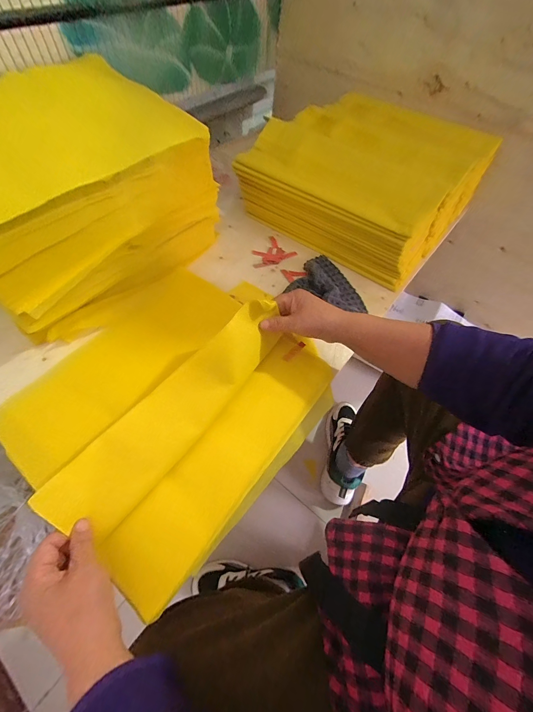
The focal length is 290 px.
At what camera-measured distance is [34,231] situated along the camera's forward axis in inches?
12.75

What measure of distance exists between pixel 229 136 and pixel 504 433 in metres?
1.068

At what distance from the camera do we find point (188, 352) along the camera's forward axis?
0.432m

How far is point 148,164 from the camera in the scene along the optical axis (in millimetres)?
383

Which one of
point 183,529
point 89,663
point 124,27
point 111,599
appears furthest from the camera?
point 124,27

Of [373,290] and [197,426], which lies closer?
[197,426]

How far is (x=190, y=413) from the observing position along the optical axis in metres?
0.367

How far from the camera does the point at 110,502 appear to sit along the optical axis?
31.9cm

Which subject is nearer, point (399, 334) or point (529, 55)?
point (399, 334)

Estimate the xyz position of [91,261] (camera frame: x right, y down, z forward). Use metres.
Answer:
(-0.237, -0.128, 0.392)

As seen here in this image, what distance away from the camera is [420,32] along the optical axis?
1.949 feet

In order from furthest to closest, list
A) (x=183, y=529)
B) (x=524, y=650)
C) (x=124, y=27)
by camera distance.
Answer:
(x=124, y=27) → (x=183, y=529) → (x=524, y=650)

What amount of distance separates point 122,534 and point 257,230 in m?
0.581

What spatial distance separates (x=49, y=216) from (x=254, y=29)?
79.1 cm

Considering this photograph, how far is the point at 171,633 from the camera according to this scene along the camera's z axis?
298 mm

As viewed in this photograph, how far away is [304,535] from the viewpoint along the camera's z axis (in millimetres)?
698

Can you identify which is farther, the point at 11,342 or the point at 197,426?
the point at 11,342

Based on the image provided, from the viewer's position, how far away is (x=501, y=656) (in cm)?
15.3

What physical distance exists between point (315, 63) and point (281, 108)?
207 mm

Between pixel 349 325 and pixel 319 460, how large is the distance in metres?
0.527

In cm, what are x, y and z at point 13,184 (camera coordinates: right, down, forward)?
(-28.9, -19.5, 33.0)

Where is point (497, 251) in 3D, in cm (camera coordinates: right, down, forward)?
(61.1, -27.5, 76.6)

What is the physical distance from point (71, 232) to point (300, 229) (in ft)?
1.294
